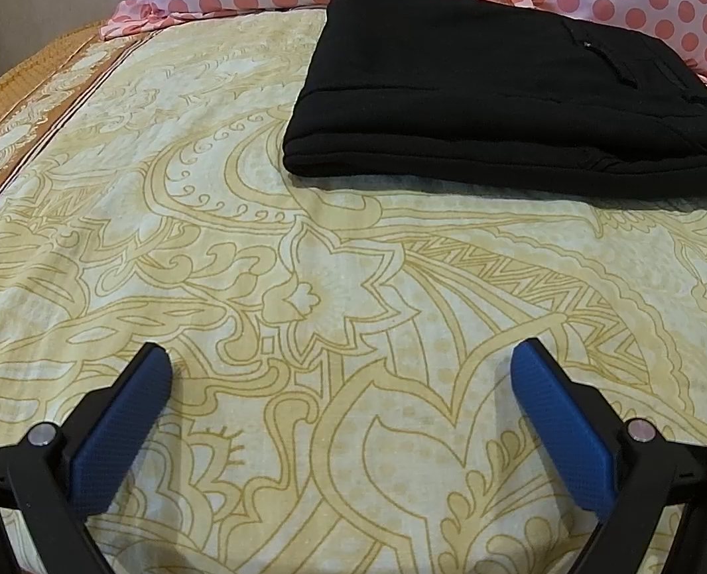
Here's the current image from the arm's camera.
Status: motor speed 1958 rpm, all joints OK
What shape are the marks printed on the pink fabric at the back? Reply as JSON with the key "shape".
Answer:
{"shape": "circle"}
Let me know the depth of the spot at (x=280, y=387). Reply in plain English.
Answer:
Relative to the camera, the spot at (x=280, y=387) sits at a depth of 108 millimeters.
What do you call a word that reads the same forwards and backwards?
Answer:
A palindrome
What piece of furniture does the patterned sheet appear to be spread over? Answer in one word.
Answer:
Bed
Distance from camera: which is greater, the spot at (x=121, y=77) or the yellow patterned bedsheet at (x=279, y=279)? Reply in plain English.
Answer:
Comparing the spot at (x=121, y=77) with the yellow patterned bedsheet at (x=279, y=279), the object at greater depth is the spot at (x=121, y=77).
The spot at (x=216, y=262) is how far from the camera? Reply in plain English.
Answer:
The z-distance from the camera to the spot at (x=216, y=262) is 135 millimeters.
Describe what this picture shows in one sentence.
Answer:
A gripper with blue pads is held over a pale yellow patterned sheet, with a folded black cloth item lying further back and pink polka-dot fabric behind it.
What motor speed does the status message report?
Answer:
The reported motor speed is 1958 rpm.
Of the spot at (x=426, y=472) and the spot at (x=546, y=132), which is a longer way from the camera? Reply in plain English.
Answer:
Measured from the camera, the farther of the spot at (x=426, y=472) and the spot at (x=546, y=132) is the spot at (x=546, y=132).
